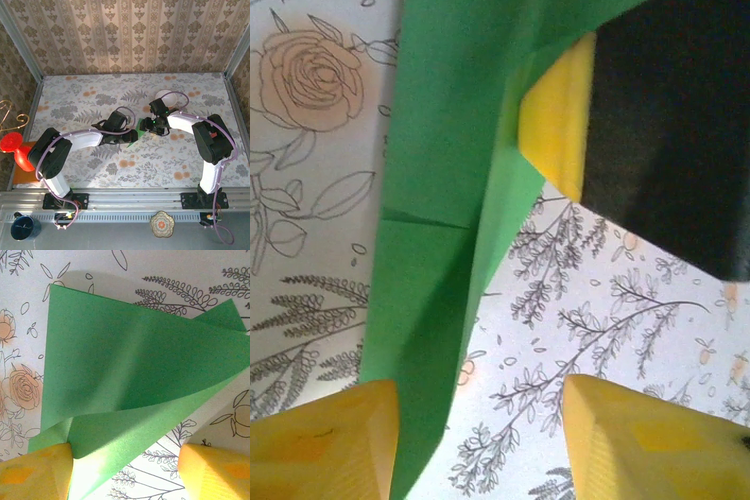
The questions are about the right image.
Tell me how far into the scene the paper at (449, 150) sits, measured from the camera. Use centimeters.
Approximately 12.5 cm

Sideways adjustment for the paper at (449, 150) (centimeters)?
Left 0.9 cm

